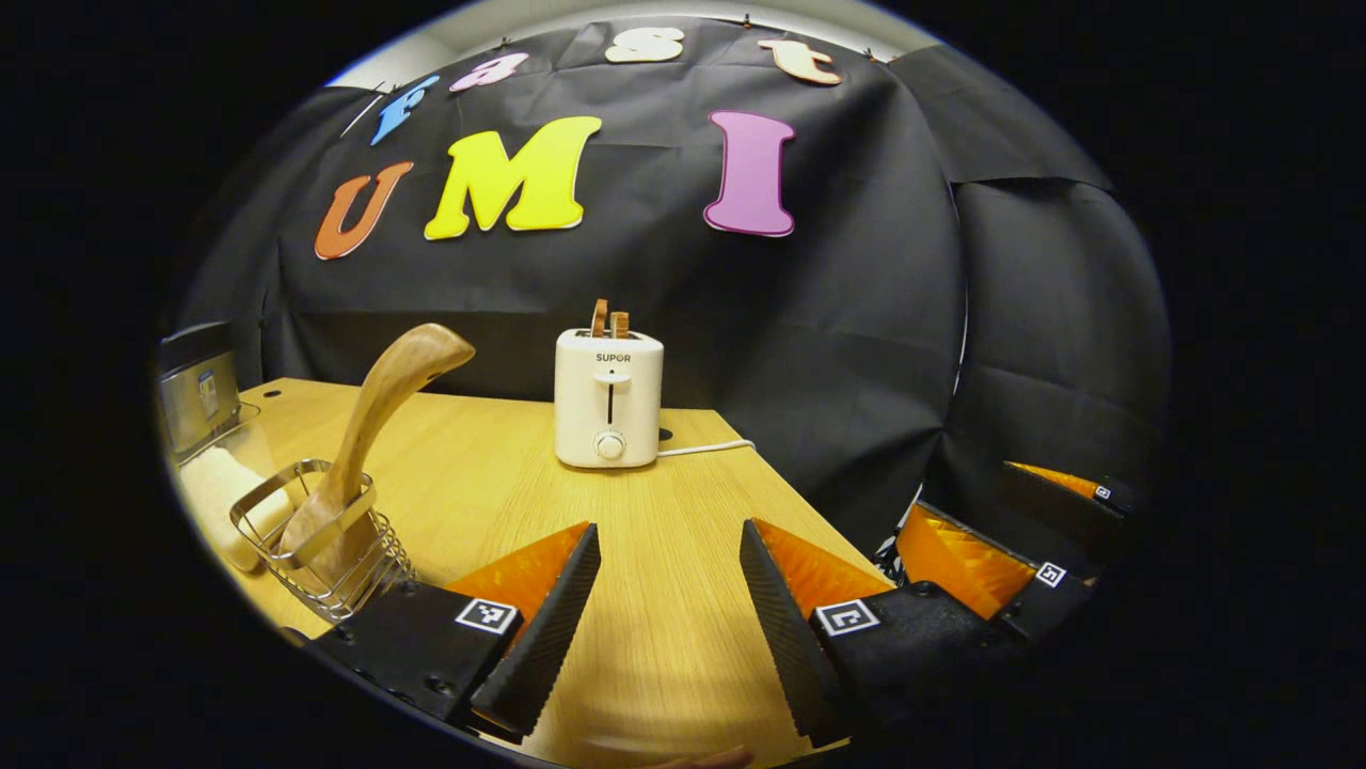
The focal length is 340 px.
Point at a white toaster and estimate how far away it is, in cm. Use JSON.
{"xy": [609, 370], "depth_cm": 34.2}
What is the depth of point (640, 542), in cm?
26.2
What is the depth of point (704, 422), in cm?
53.9
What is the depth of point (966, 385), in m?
0.414
